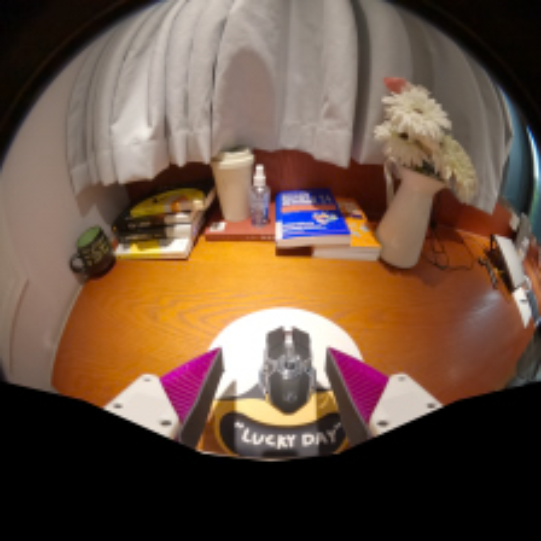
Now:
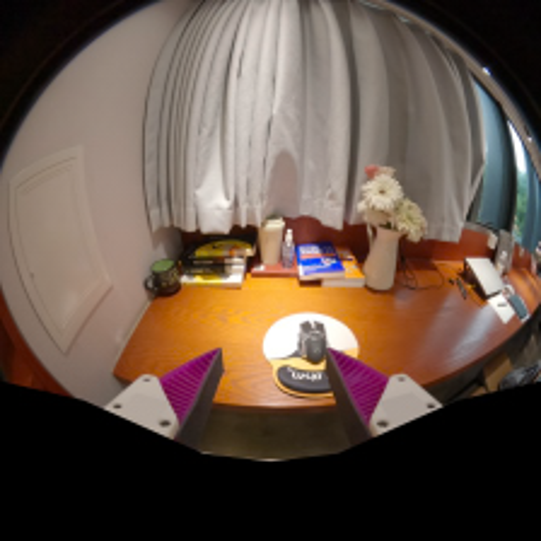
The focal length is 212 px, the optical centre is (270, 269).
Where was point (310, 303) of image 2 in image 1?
[293, 285]
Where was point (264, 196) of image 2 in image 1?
[214, 115]
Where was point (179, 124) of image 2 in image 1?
[108, 59]
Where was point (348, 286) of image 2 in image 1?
[354, 258]
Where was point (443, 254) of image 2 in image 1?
[469, 226]
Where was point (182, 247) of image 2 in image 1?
[126, 206]
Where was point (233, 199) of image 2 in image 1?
[158, 124]
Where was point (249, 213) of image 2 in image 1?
[190, 143]
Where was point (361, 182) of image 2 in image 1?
[379, 99]
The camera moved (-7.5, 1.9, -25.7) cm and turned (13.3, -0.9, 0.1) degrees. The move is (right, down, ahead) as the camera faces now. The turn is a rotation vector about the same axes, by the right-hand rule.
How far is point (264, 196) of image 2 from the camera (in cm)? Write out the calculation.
Same point in image 1: (214, 115)
Lens distortion: too large to triangulate
Estimated depth ≈ 59.5 cm
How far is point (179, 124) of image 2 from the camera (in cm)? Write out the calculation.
Same point in image 1: (108, 59)
Lens distortion: too large to triangulate
Estimated depth ≈ 46.2 cm
